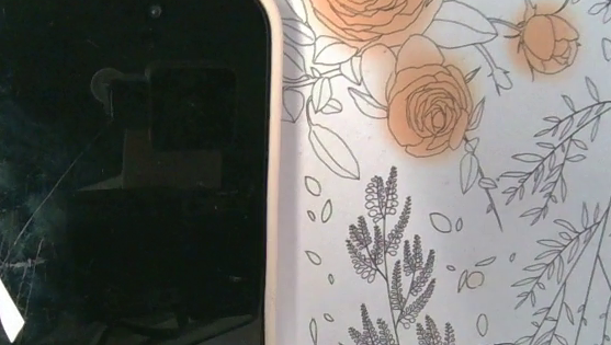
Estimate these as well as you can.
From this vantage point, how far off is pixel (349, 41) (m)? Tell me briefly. About 0.133 m from the camera.
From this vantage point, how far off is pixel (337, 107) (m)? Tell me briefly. About 0.135 m from the camera.
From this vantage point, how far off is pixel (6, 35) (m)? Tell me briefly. About 0.108 m from the camera.
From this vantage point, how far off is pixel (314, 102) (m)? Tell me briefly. About 0.133 m from the camera.
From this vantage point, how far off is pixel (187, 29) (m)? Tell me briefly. About 0.117 m from the camera.
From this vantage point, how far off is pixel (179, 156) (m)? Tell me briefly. About 0.121 m from the camera.
